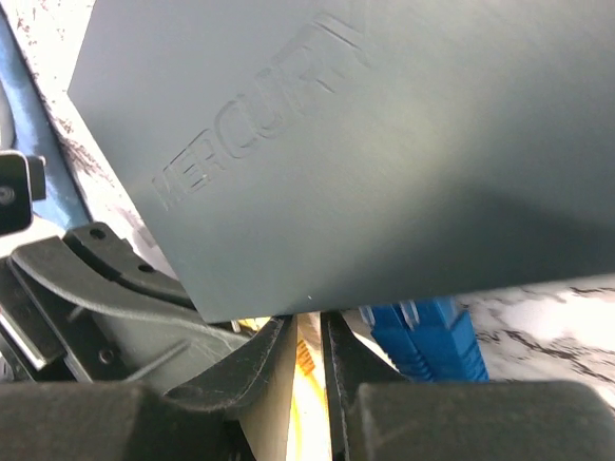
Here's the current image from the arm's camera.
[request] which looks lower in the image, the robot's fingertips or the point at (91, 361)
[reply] the point at (91, 361)
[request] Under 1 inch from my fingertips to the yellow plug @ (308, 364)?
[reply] no
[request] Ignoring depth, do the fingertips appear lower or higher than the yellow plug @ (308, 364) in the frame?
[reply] higher
